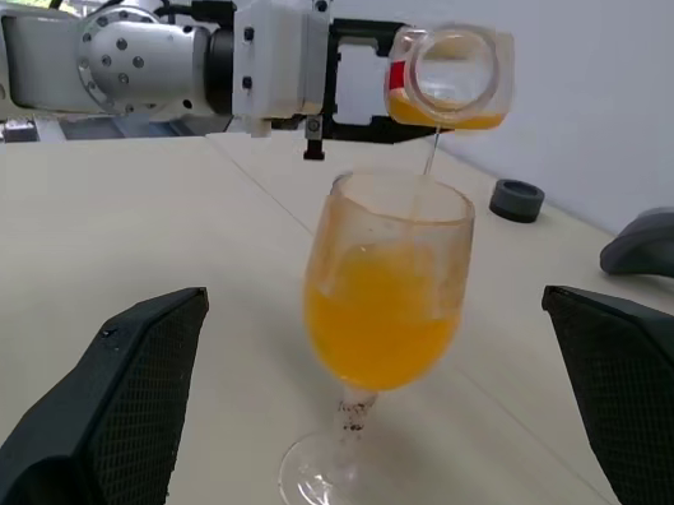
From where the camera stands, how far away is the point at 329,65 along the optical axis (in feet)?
0.820

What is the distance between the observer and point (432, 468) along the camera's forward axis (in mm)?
291

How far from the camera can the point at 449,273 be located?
0.202 meters

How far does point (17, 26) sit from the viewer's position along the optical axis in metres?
0.249

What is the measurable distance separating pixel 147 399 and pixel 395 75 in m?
0.199

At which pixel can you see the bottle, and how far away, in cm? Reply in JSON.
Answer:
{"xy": [450, 75], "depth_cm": 21.9}

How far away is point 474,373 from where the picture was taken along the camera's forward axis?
0.373 m

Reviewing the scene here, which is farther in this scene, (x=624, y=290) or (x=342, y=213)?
(x=624, y=290)

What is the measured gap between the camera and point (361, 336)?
201mm

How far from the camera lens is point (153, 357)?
7.4 centimetres

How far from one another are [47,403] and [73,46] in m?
0.257

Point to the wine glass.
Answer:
[381, 334]

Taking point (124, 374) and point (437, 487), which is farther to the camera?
point (437, 487)

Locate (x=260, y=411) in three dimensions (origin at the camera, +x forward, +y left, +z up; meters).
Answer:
(0.306, 0.047, -0.098)

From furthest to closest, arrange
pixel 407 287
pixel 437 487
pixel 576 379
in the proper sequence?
pixel 437 487 > pixel 407 287 > pixel 576 379

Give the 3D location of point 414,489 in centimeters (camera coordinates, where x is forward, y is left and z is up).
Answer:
(27.7, -4.3, -13.1)

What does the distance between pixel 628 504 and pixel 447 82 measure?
18.3cm

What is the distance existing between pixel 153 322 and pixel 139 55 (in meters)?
0.228

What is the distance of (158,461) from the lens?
0.075 metres
